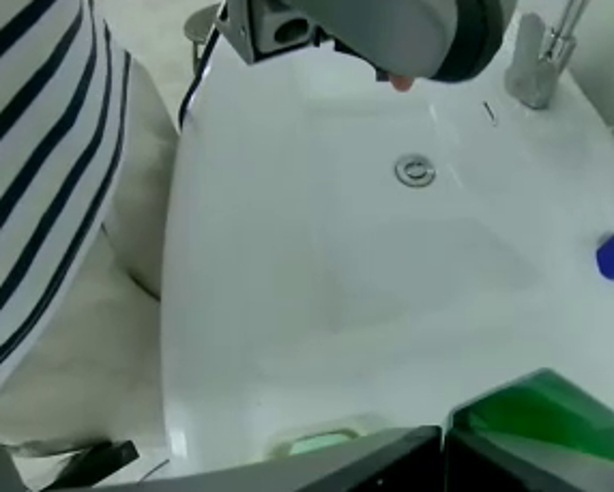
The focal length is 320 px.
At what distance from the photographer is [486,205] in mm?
416

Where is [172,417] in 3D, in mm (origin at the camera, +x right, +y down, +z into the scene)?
(-116, 132, 257)

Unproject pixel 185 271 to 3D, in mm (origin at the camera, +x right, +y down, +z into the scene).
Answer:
(-113, 23, 319)

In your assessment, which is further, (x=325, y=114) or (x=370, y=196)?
(x=325, y=114)

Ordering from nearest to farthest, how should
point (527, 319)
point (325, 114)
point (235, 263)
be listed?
point (527, 319), point (235, 263), point (325, 114)

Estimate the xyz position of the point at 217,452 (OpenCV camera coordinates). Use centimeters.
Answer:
(-8.0, 15.6, 24.3)

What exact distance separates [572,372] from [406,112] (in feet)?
1.66

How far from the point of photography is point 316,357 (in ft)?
0.91

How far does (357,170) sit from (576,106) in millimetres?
338

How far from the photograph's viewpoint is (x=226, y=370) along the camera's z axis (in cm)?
28.0

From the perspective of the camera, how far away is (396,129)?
0.54 metres

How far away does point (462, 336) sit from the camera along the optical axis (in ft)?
0.84

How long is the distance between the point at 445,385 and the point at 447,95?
485mm

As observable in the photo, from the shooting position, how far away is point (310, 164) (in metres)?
0.52

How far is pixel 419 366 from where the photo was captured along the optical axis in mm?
252

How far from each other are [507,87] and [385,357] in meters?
0.34

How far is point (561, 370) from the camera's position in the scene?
21.9cm

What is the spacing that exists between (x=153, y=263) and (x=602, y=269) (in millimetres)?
590

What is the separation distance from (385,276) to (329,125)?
0.30 metres

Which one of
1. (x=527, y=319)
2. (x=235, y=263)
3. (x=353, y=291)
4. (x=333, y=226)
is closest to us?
(x=527, y=319)

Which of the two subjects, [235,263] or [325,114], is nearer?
[235,263]

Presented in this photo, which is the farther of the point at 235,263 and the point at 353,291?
the point at 353,291

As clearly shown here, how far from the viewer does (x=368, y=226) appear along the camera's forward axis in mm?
458
